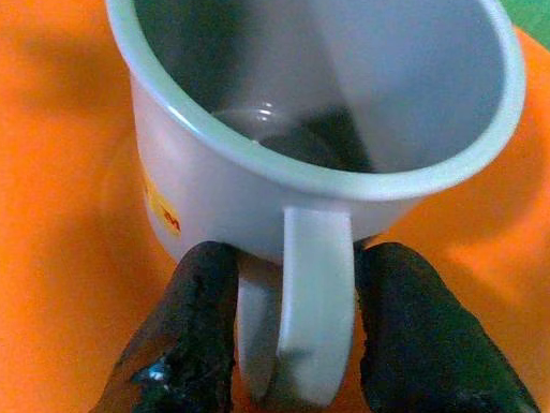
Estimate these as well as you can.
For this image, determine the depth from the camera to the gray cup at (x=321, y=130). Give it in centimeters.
15.0 centimeters.
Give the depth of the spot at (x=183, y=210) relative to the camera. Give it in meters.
0.096 meters.
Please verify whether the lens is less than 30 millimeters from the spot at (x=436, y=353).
Nope.
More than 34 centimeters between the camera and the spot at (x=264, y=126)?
Nope.
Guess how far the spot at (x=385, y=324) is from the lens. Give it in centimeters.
7.6 centimeters.
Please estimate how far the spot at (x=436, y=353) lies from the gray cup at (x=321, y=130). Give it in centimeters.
9.8 centimeters.
